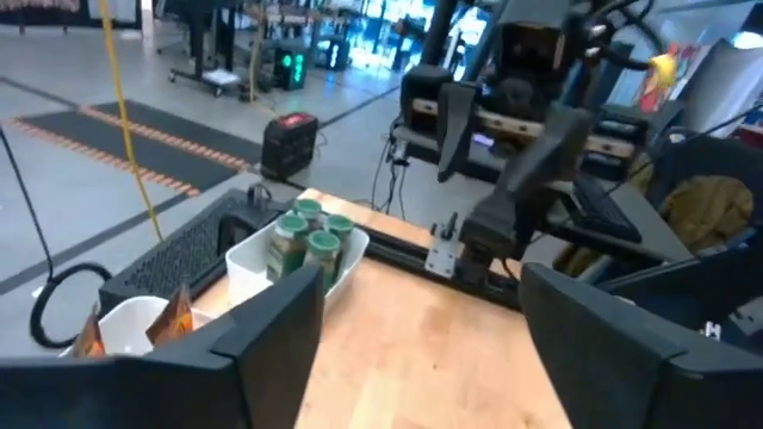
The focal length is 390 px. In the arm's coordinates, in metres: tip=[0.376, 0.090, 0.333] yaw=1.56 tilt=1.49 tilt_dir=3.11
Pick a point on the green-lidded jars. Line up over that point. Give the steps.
Green-lidded jars: pixel (314, 238)
Spot straight below the gripper: below the picture
Gap right in the picture ≈ -0.063 m
Gap up in the picture ≈ 0.376 m
Picture right, in the arm's axes = (cos(yaw), sin(yaw)) = (cos(1.56), sin(1.56)) = (0.011, 1.000)
Picture up, in the arm's axes = (-sin(yaw), cos(yaw)) = (-1.000, 0.011)
Move = gap right * picture right + gap up * picture up = -0.063 * (0.011, 1.000) + 0.376 * (-1.000, 0.011) = (-0.377, -0.059) m
New position = tip + move = (0.376, 0.090) + (-0.377, -0.059) = (-0.001, 0.031) m
Length of the move = sqrt((-0.377)^2 + (-0.059)^2) = 0.382 m
Already lined up (within 0.02 m)? 0.382 >= 0.02, so no
